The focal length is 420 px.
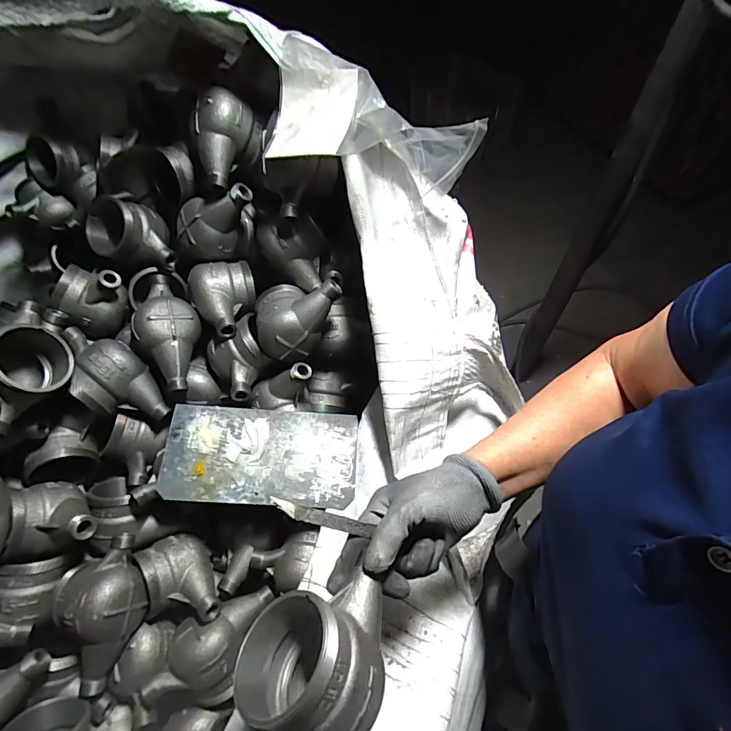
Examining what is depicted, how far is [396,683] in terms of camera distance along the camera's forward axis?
403mm

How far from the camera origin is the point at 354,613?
1.016 feet

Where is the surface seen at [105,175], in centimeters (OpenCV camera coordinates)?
(-36.3, -26.5, 59.2)

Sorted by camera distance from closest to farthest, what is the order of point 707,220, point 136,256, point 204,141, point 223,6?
1. point 223,6
2. point 204,141
3. point 136,256
4. point 707,220

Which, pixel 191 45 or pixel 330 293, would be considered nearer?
pixel 330 293

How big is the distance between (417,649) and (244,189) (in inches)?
21.82

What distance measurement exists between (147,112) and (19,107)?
173mm

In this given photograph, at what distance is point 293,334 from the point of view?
53.3 cm

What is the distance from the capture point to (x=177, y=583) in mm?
512

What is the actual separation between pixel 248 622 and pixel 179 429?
0.251 m

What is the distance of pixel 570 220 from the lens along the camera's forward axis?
1.563 metres

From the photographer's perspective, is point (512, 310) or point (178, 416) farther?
point (512, 310)

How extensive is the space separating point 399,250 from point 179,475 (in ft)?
1.250

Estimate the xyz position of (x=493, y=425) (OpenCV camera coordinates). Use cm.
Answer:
(18.1, 8.4, 59.7)

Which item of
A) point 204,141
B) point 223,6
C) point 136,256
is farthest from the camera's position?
point 136,256

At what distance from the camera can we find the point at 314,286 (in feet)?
1.890

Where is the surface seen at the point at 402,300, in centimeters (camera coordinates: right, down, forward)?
(4.4, -7.6, 50.0)

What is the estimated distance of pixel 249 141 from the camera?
1.737 ft

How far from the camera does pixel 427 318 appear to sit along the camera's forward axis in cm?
50.4

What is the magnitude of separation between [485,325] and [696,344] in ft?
1.195

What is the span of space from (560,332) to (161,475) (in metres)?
1.303

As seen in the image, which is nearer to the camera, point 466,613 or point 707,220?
point 466,613

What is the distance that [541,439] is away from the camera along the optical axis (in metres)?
0.375
